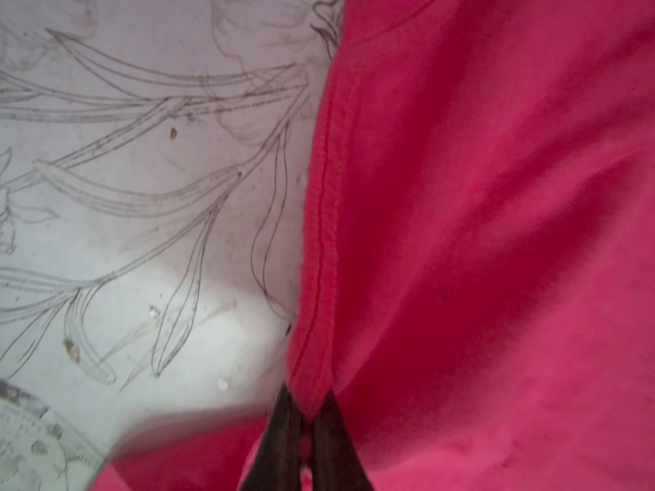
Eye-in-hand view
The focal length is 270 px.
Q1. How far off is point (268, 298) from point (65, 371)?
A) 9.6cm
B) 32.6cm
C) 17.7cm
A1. A) 9.6cm

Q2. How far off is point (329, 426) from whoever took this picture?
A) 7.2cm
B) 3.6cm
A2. A) 7.2cm

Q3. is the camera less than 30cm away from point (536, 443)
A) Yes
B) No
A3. A) Yes

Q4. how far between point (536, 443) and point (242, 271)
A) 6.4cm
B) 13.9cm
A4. B) 13.9cm

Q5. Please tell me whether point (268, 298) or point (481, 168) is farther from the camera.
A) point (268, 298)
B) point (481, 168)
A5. A) point (268, 298)

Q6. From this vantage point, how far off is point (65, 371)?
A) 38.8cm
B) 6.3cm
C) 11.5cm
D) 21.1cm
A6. C) 11.5cm

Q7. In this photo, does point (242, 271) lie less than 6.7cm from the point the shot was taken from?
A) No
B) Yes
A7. A) No

